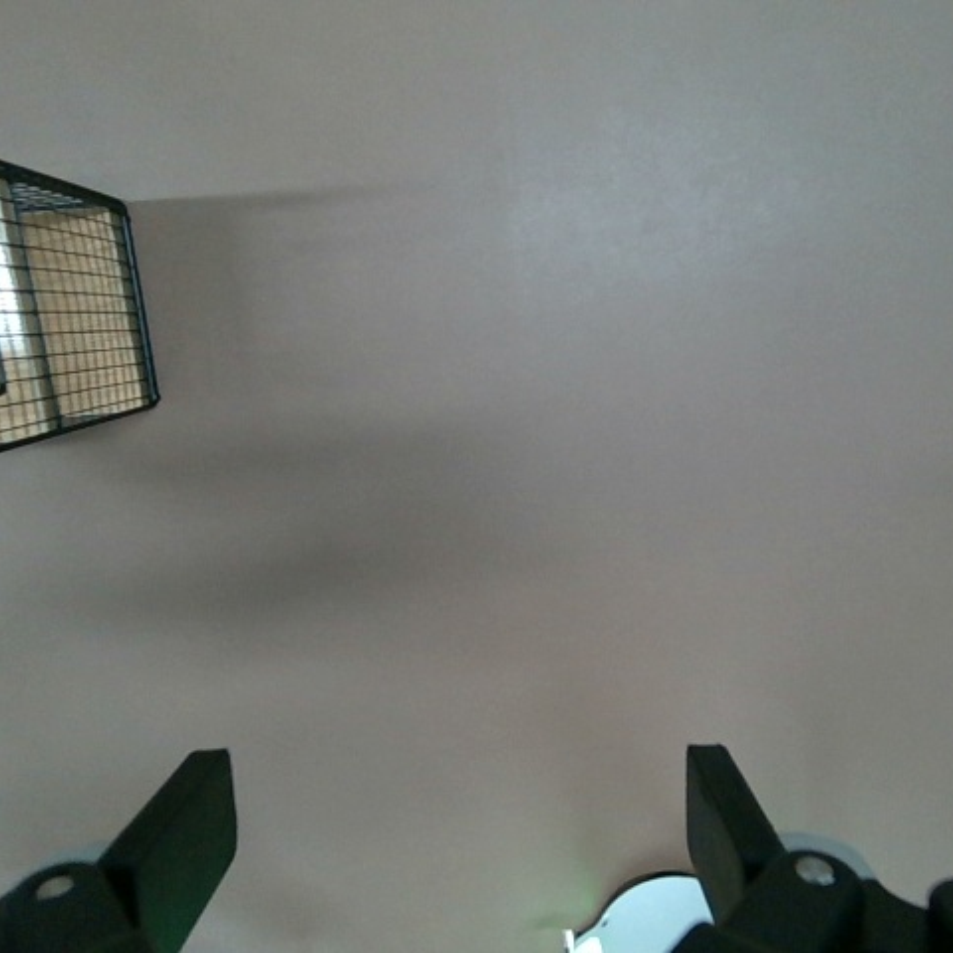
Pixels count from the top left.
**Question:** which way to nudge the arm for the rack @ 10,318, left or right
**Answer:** Left

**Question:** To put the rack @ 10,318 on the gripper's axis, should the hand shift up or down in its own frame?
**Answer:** Up

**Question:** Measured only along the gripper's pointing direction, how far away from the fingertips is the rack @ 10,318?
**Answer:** About 29.2 centimetres

